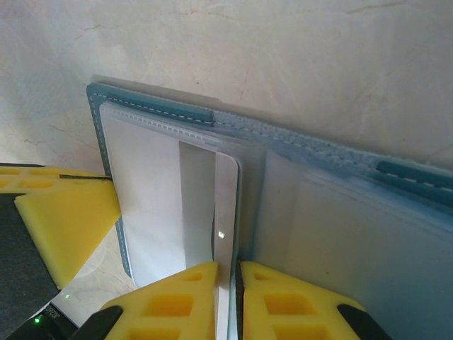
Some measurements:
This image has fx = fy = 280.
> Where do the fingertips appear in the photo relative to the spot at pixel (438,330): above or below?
above
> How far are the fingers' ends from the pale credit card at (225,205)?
1 inch
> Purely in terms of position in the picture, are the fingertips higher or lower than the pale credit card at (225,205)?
lower
